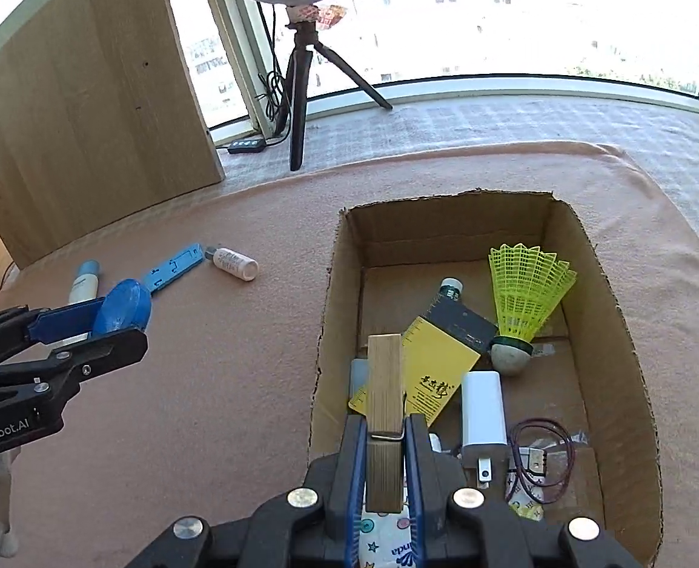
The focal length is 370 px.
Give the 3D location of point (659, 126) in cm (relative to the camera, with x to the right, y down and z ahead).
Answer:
(50.2, -29.0, 42.4)

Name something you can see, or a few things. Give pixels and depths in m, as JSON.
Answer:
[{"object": "yellow card", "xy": [432, 369], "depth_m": 0.224}, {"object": "yellow shuttlecock", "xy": [526, 292], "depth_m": 0.217}, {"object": "box", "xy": [331, 298], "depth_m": 0.230}, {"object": "wooden clothespin", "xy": [386, 393], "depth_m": 0.115}, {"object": "white charger", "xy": [481, 407], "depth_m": 0.182}]

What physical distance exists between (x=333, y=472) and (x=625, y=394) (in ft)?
0.566

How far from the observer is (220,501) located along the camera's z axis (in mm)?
218

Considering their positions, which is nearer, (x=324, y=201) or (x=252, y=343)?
(x=252, y=343)

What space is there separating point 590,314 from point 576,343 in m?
0.026

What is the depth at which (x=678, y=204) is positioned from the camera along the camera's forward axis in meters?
0.305

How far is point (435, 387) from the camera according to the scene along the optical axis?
0.710 ft

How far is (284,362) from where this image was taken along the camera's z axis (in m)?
0.281

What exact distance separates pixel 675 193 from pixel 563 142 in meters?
0.159

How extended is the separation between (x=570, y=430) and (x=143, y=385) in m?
0.348

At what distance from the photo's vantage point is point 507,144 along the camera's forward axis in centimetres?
40.4

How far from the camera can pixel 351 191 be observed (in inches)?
15.88

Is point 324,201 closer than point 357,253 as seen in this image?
No

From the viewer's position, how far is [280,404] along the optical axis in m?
0.258

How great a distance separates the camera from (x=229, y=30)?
0.424 m

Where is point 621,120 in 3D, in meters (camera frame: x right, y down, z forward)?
(0.423, -0.282, 0.442)

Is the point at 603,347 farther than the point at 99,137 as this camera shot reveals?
No
